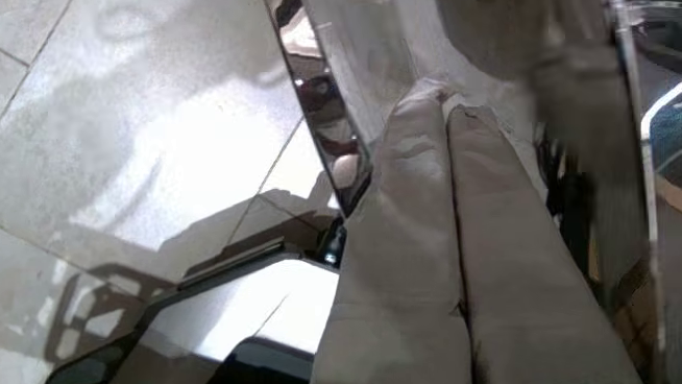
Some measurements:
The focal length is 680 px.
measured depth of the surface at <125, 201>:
1.049 metres.
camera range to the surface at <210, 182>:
1.056 metres.
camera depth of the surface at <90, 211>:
1.047 metres.
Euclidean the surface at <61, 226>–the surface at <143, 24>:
0.324 metres.
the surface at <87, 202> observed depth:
1.046 metres.
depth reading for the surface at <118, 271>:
1.060 metres.
